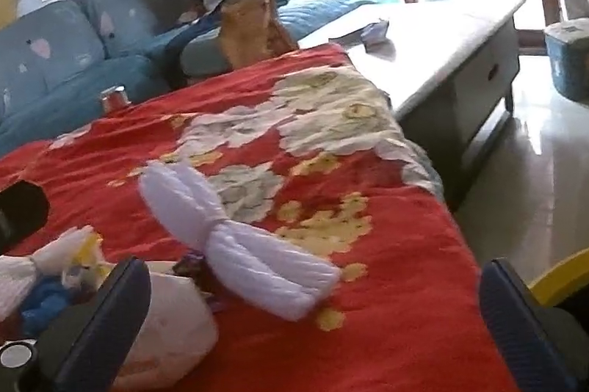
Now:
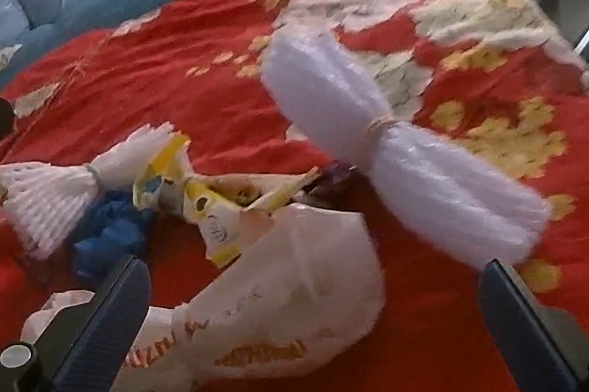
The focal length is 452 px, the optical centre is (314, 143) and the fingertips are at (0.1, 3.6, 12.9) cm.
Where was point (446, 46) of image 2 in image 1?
[299, 156]
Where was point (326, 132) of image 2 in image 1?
[180, 230]
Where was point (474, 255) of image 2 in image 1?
[279, 308]
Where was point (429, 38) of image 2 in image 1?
[287, 150]
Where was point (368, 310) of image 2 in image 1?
[201, 342]
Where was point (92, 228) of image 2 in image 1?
[34, 302]
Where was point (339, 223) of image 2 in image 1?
[175, 283]
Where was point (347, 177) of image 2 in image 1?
[200, 260]
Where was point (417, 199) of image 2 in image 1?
[235, 271]
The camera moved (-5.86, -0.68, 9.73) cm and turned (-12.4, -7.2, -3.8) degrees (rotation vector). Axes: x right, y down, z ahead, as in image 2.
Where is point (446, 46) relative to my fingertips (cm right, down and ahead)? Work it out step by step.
In image 1: (299, 156)
Lens distortion: too large to triangulate
Estimated depth ≈ 32.3 cm
Right of the camera ≈ 9.9 cm
Down from the camera ≈ -7.3 cm
Offset = (right, down, depth) − fingertips = (9.9, -7.3, 32.3) − (0.1, 3.6, 12.9) = (9.8, -10.9, 19.4) cm
Between the fingers? no
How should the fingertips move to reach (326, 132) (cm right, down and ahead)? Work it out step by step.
In image 1: (180, 230)
Lens distortion: too large to triangulate
Estimated depth ≈ 20.4 cm
Right of the camera = (x − centre x) × depth / focal length = (326 − 314) × 20.4 / 452 = 0.5 cm
Down from the camera = (y − centre y) × depth / focal length = (132 − 143) × 20.4 / 452 = -0.5 cm
Offset = (right, down, depth) − fingertips = (0.5, -0.5, 20.4) − (0.1, 3.6, 12.9) = (0.4, -4.1, 7.5) cm
Between the fingers? no
